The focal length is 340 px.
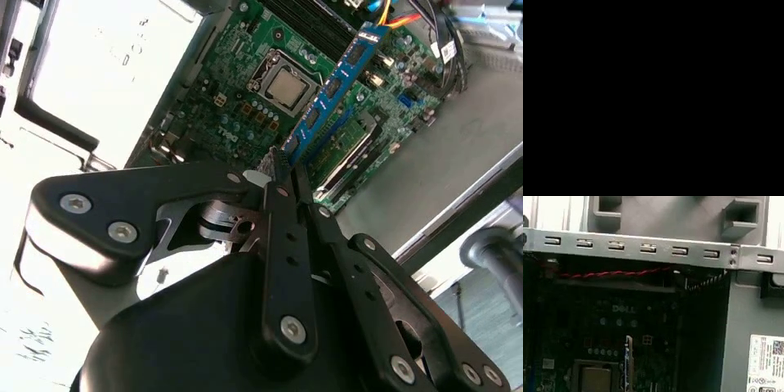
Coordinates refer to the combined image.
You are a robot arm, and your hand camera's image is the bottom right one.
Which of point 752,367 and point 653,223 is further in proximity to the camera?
point 653,223

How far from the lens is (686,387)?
0.355 m

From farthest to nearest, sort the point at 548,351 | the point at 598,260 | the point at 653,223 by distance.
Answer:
the point at 653,223
the point at 548,351
the point at 598,260

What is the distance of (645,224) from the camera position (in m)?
0.407

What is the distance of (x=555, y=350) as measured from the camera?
37.0 centimetres

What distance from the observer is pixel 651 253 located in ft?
0.775

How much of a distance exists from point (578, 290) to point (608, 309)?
0.134 ft

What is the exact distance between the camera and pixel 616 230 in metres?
0.401

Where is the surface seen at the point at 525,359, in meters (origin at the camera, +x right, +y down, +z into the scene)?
(-0.130, 0.066, 0.323)

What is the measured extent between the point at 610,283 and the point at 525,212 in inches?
8.39

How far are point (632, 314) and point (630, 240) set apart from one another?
16.1 cm

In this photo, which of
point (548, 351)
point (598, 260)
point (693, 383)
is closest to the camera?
point (598, 260)

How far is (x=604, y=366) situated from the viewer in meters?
0.371

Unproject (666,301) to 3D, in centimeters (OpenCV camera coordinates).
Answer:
(1.4, 0.9, 39.0)

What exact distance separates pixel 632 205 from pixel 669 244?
0.612 feet

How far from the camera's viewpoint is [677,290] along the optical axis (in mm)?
382

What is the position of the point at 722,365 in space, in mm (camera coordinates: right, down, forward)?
(50, 52, 252)

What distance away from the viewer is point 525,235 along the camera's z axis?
22.5 cm

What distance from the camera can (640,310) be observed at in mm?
386

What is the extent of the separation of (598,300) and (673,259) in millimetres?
160

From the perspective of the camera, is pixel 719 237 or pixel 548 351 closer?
pixel 548 351

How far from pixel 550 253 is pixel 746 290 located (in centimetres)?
14.4

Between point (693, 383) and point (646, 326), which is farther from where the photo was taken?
point (646, 326)
